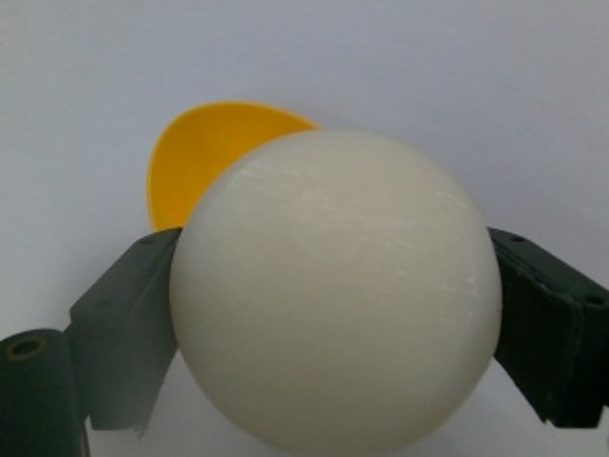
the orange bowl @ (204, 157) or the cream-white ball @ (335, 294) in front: The cream-white ball.
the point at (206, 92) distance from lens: 0.225 metres.
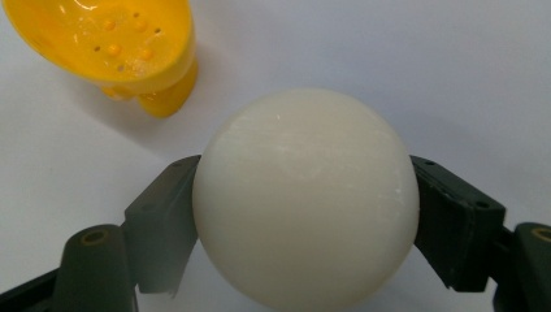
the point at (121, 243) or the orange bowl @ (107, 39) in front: The point at (121, 243).
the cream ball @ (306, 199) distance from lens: 0.071 metres.
